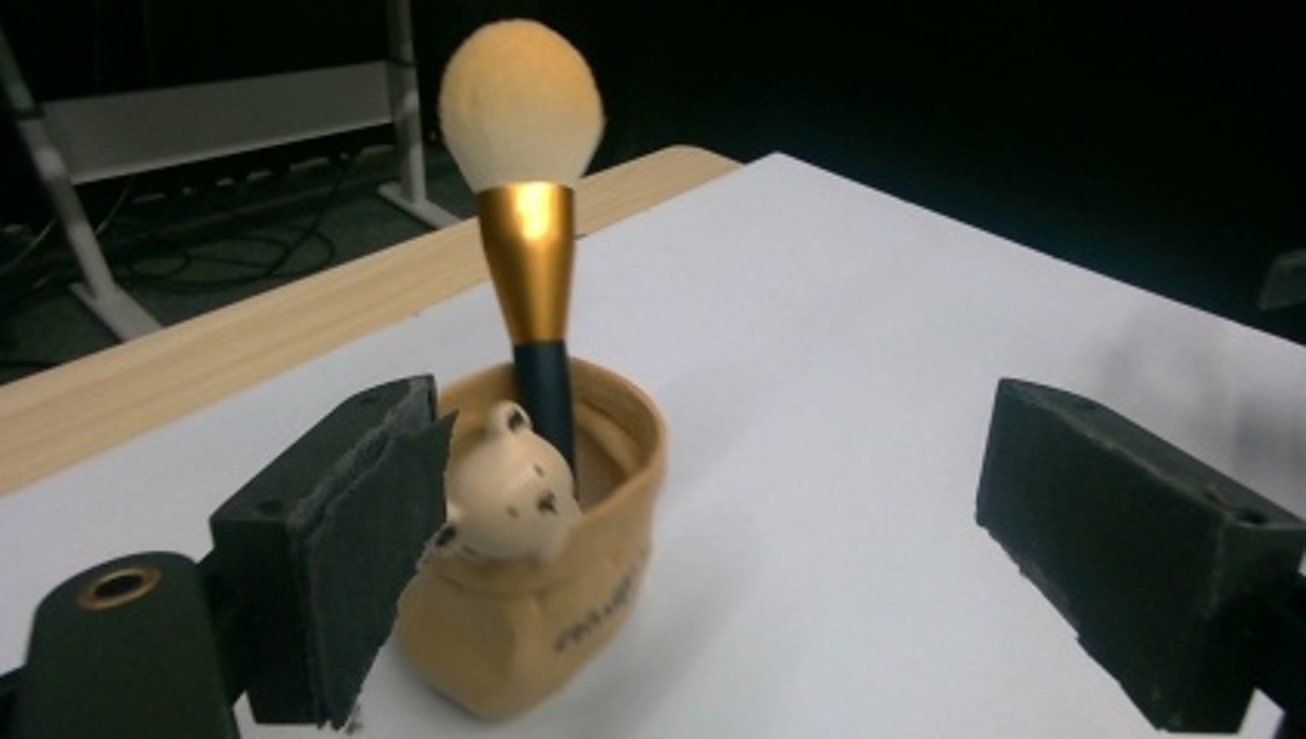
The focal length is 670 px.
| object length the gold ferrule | 46 mm. |
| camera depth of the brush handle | 198 mm. |
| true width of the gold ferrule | 23 mm. |
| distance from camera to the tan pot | 171 mm. |
